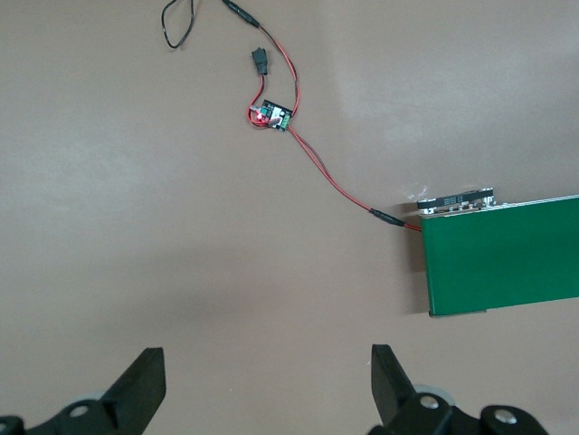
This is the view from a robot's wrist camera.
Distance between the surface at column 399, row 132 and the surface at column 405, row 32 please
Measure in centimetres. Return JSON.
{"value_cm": 15.1}
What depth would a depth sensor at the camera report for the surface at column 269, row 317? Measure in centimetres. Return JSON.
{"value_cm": 60.5}
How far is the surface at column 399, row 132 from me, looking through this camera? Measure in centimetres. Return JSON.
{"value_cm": 55.4}
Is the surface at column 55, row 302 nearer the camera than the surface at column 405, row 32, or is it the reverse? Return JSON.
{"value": "surface at column 405, row 32"}
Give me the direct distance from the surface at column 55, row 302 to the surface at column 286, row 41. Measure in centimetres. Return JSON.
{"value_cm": 59.2}
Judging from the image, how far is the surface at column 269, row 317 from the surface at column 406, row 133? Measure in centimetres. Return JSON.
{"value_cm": 38.0}
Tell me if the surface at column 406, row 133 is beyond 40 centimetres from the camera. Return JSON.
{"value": true}
